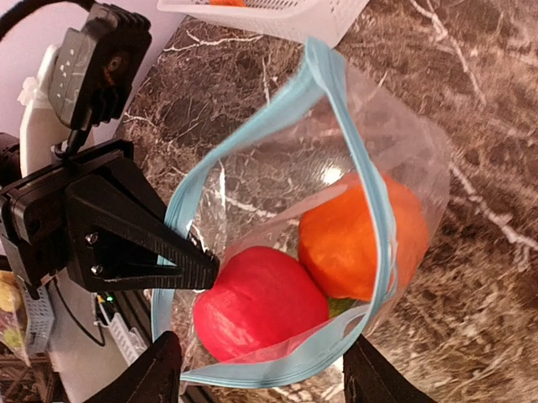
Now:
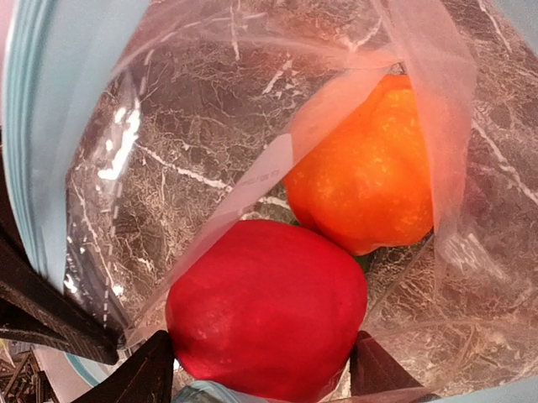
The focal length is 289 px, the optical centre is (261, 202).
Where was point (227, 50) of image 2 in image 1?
[260, 98]
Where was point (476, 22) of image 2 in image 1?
[459, 80]
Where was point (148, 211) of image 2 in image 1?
hidden
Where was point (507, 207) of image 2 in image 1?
[475, 228]
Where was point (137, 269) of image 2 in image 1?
hidden
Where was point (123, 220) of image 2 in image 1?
hidden
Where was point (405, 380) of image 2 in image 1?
on the gripper
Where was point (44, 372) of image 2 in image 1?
[58, 373]
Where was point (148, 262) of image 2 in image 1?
hidden
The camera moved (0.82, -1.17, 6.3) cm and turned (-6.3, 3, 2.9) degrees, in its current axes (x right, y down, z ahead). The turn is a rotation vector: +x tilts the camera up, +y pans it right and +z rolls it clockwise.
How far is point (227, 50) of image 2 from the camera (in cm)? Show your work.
Match in image 1: (260, 98)
Lens distortion: too large to triangulate
Depth: about 26.7 cm
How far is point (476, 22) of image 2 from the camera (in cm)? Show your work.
Match in image 1: (459, 80)
Lens distortion: too large to triangulate
Depth: about 14.7 cm
